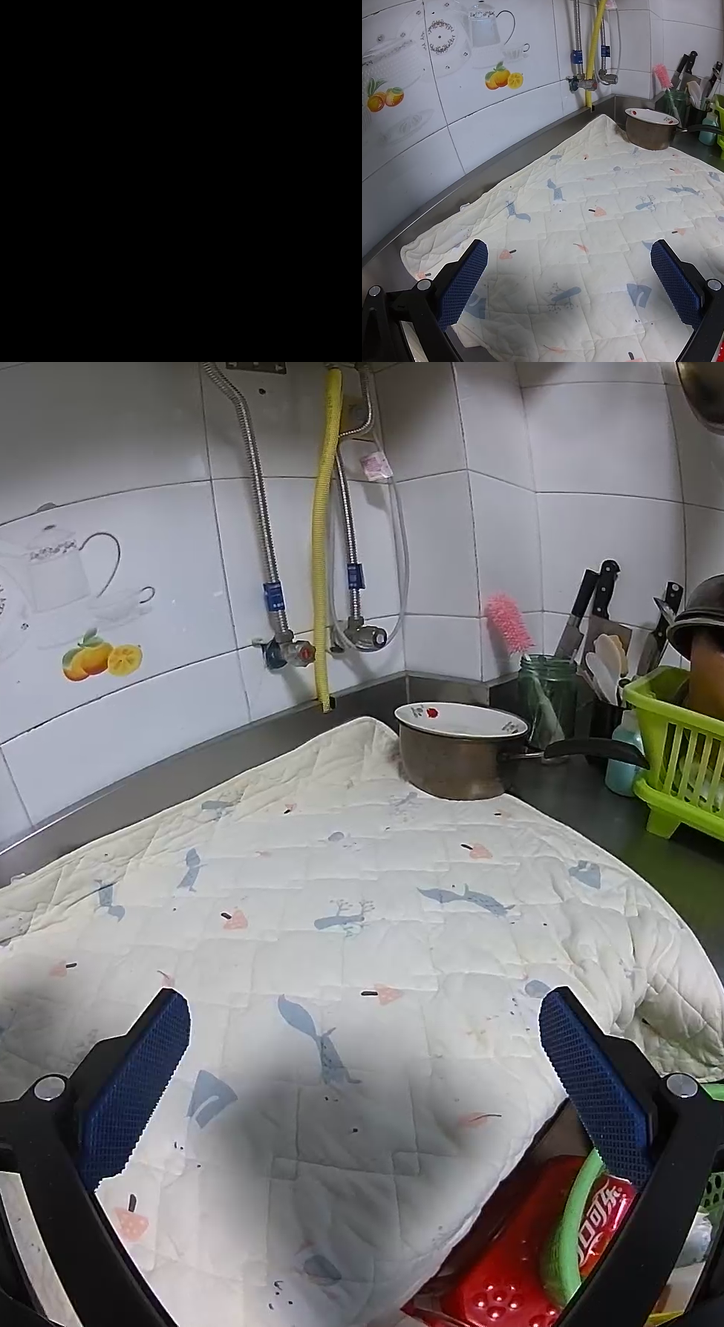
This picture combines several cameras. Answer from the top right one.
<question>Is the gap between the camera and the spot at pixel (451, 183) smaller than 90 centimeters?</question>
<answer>Yes.</answer>
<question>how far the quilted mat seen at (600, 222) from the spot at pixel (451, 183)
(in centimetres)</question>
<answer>30.5 centimeters.</answer>
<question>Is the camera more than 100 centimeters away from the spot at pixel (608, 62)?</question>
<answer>No.</answer>
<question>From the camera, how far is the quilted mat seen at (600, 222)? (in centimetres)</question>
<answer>38.6 centimeters.</answer>
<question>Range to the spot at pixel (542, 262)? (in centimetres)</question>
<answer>33.5 centimeters.</answer>
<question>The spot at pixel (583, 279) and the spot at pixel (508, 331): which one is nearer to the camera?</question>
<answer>The spot at pixel (508, 331).</answer>
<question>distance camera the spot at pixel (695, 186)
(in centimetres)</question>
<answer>40.7 centimeters.</answer>
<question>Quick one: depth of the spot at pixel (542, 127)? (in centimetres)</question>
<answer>52.0 centimeters.</answer>
